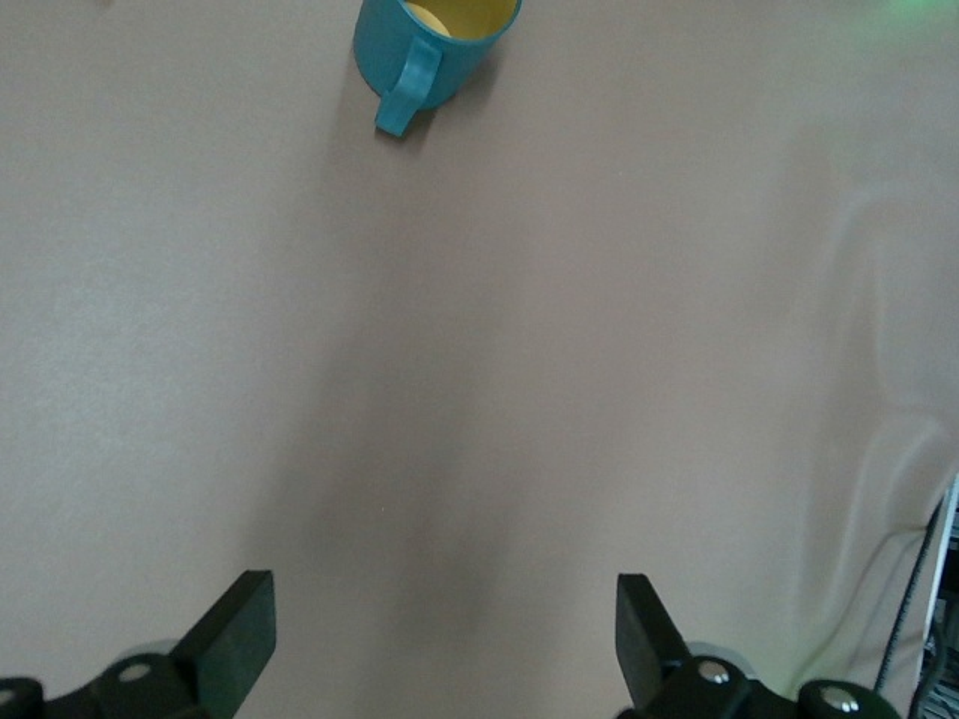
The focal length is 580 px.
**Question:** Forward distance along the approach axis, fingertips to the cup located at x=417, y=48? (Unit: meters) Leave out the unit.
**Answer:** 0.169

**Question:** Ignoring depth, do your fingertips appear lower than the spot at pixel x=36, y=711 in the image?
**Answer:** no

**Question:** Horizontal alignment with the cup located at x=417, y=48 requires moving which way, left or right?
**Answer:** left

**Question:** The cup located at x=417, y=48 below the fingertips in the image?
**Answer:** no

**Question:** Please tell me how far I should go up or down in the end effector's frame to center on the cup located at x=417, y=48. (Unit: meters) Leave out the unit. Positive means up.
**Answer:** 0.221

